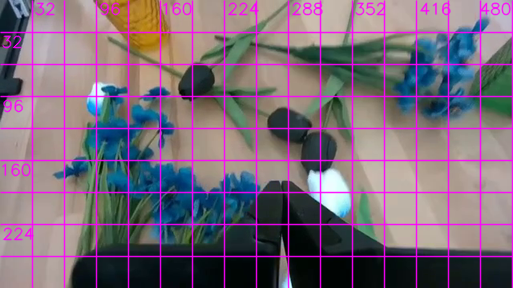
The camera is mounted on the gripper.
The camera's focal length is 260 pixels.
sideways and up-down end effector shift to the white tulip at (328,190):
Right by 5 centimetres, then down by 6 centimetres
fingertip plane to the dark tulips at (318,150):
14 centimetres
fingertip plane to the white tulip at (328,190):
10 centimetres
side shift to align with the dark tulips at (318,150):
Right by 5 centimetres
